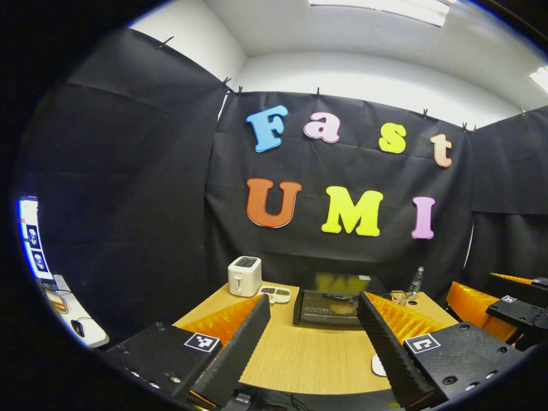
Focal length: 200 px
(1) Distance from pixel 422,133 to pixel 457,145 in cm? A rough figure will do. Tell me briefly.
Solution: ~30 centimeters
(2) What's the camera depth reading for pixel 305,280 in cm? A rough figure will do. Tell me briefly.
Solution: 66 centimeters from the camera.
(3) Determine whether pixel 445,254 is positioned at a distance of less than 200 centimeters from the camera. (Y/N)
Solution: Y
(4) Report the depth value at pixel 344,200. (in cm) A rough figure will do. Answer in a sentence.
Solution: That's 101 centimeters.
